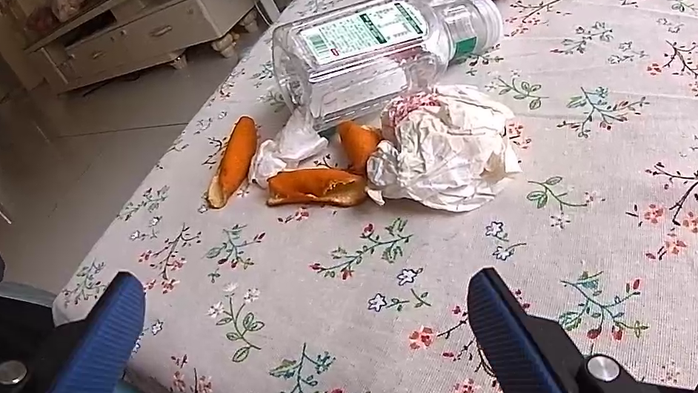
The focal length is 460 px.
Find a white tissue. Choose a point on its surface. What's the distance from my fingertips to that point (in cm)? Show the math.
Where the fingertips would meet: pixel (309, 283), depth ~ 12.9 cm
White tissue: pixel (447, 153), depth ~ 21.2 cm
Ahead = object depth - fingertip depth = 21.2 - 12.9 = 8.3 cm
Right of the fingertips ~ 6.7 cm
Down from the fingertips ~ -3.9 cm
Straight-line distance = sqrt(ahead**2 + right**2 + down**2) = sqrt(8.3**2 + 6.7**2 + (-3.9)**2) = 11.4 cm
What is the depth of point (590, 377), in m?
0.064
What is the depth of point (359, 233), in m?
0.234
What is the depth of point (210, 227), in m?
0.289
